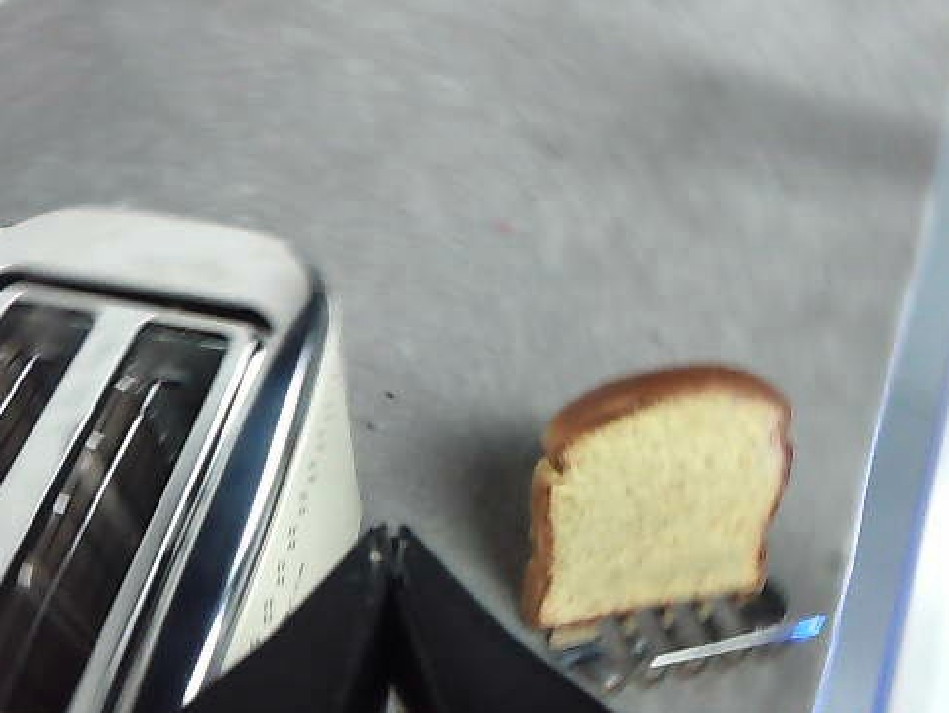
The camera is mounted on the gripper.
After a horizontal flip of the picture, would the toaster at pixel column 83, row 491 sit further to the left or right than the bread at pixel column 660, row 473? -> right
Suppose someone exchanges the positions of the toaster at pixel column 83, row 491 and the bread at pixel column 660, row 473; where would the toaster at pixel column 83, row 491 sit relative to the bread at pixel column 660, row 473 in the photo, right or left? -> right
